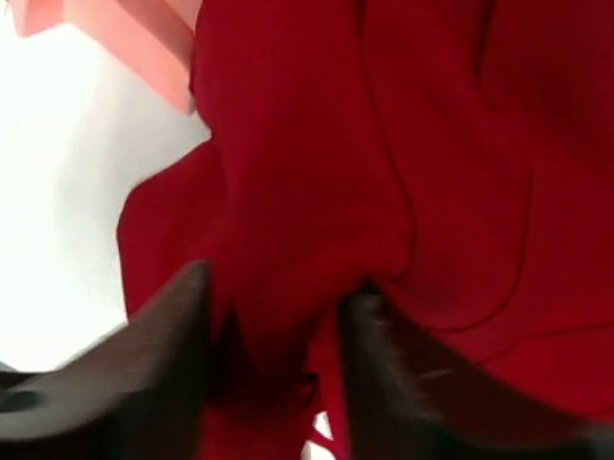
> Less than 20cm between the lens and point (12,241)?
No.
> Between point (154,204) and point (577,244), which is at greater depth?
point (154,204)
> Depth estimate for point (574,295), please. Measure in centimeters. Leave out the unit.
23.7
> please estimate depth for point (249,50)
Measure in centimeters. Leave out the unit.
19.7
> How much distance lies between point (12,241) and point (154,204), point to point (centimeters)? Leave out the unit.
15.8
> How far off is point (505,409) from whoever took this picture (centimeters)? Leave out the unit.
7.1
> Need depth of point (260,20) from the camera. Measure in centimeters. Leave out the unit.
19.9
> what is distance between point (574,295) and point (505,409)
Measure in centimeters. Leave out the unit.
18.3
